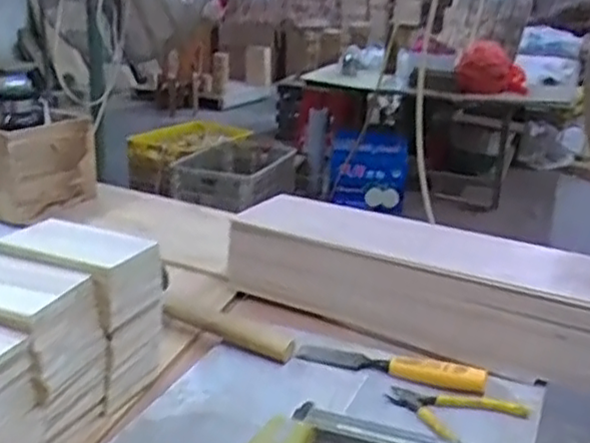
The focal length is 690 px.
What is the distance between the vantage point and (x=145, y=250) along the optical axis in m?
0.742

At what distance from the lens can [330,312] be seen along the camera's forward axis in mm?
953

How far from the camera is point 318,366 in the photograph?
33.12 inches

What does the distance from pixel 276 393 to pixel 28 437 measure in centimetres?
28.2

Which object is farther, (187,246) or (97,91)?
(97,91)

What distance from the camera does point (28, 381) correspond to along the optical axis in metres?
0.627

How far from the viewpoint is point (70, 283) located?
2.178ft

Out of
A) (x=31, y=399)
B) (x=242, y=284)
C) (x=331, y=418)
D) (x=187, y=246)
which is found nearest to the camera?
(x=31, y=399)

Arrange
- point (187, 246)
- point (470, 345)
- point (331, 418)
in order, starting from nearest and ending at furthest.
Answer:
point (331, 418), point (470, 345), point (187, 246)

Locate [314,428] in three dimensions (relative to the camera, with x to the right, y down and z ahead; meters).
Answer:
(0.019, 0.202, 0.674)

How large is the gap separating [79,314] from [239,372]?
0.239 metres

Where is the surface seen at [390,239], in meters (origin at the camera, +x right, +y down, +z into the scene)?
(0.142, 0.026, 1.024)

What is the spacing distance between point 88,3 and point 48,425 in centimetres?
141.3

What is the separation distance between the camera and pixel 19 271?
0.686 m

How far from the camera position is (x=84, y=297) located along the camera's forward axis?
68.1 cm

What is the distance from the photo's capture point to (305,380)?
0.822 metres

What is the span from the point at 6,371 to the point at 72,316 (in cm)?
8.3

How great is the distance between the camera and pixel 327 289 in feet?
3.092

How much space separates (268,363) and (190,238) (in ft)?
1.548

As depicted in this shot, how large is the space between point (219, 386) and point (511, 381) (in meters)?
0.344

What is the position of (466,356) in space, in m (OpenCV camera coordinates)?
(0.219, 0.172, 0.879)

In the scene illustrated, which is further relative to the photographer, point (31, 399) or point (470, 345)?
point (470, 345)

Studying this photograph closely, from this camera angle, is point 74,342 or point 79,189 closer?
point 74,342
